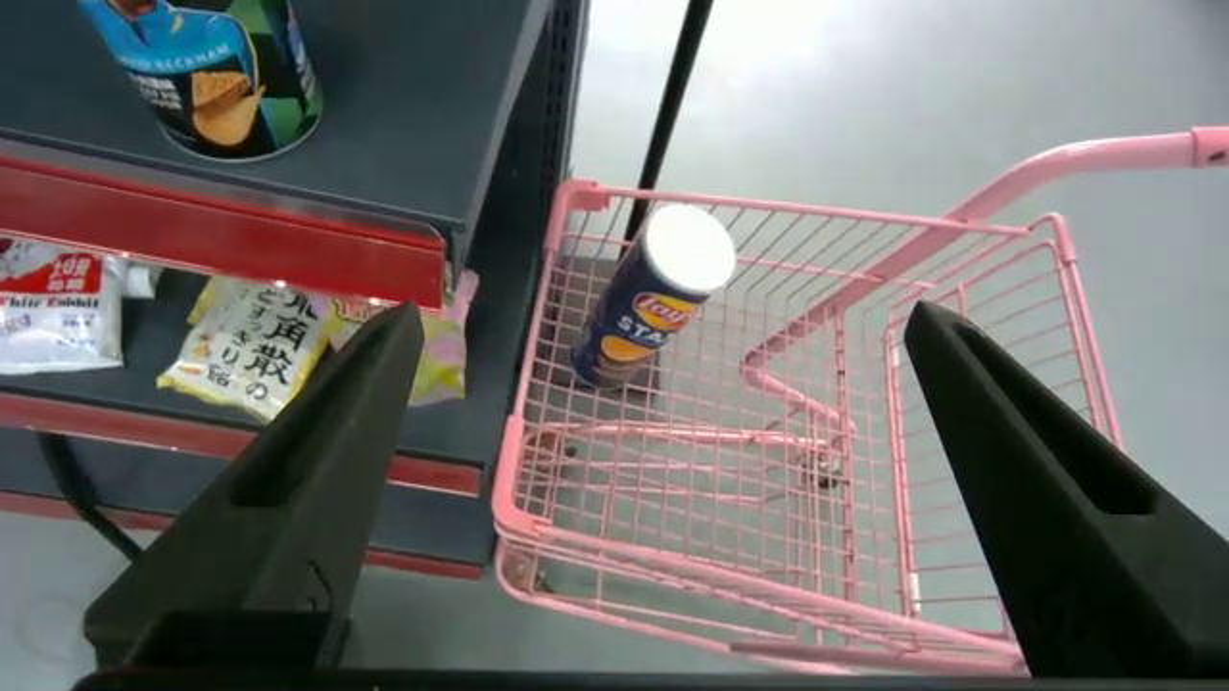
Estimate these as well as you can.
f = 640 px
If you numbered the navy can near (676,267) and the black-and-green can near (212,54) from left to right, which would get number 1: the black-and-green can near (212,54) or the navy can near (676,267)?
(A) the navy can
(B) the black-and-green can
B
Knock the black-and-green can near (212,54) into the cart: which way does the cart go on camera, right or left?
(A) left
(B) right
B
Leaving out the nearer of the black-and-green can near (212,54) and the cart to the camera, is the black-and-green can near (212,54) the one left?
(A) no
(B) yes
A
